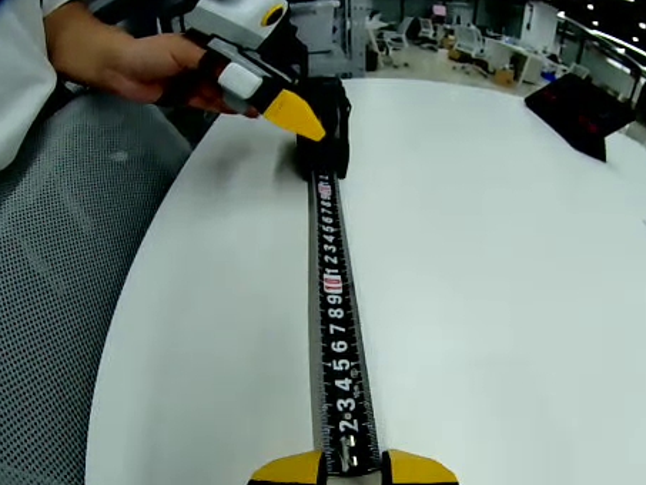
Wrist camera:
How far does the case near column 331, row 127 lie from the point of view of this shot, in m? 0.252 meters
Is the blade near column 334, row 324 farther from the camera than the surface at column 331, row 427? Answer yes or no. Yes
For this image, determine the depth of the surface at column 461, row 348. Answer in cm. 14.3 centimeters
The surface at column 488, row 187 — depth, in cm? 24.0 centimeters
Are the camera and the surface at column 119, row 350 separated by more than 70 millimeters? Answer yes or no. Yes
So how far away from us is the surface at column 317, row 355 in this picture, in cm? 14.9 centimeters
